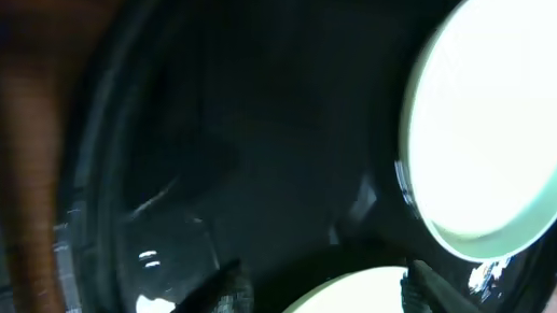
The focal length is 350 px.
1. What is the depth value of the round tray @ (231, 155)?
16.5 centimetres
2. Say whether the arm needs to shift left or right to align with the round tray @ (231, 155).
Left
